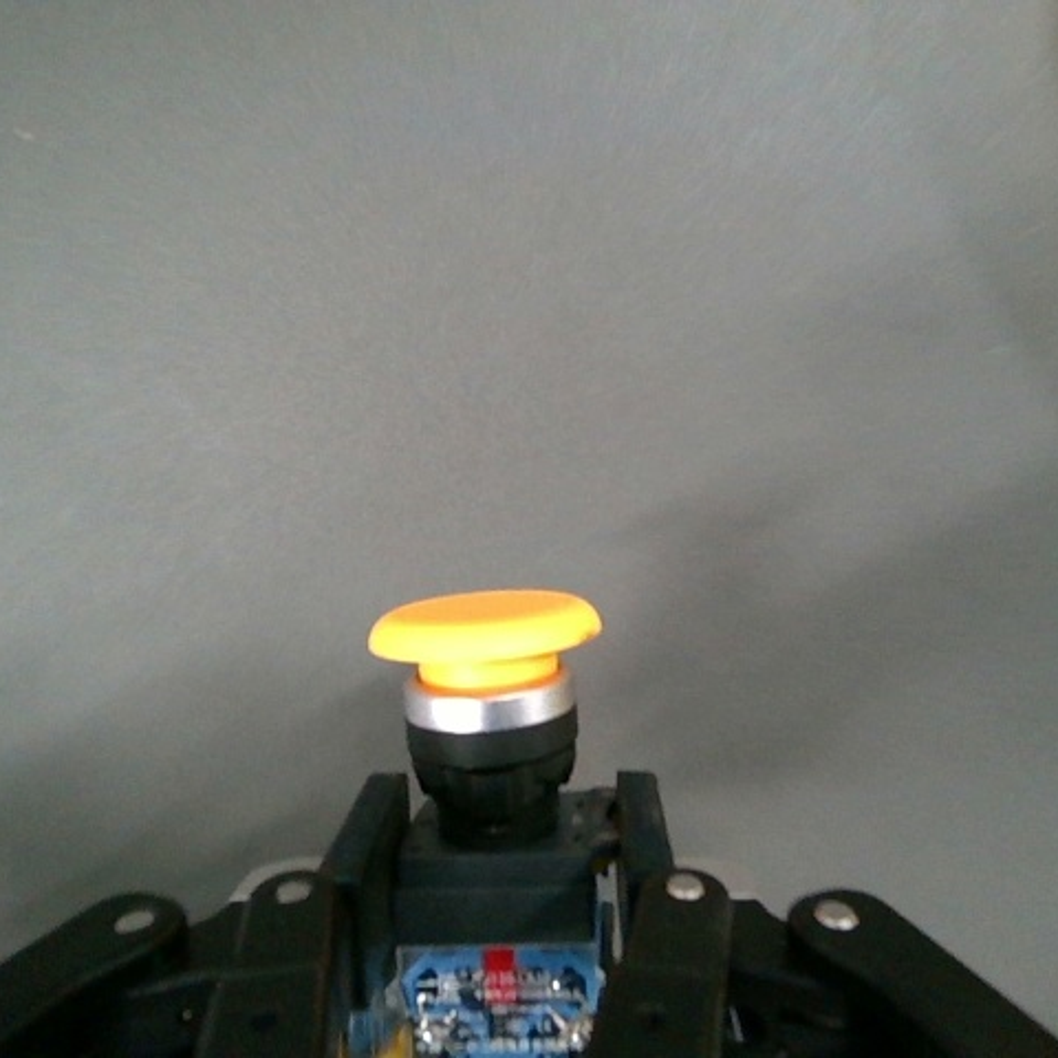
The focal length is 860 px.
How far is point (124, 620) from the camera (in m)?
0.251
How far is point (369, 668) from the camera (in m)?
0.252
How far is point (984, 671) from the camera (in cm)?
24.7
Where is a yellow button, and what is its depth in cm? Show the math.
Pixel: (481, 640)
Edges: (369, 642), (583, 642)
Size in pixels = 583 - 369 = 214 px
Real size ≈ 3.5 cm
Depth = focal length · real size / size in pixels = 860 · 3.5 / 214 = 14.1 cm
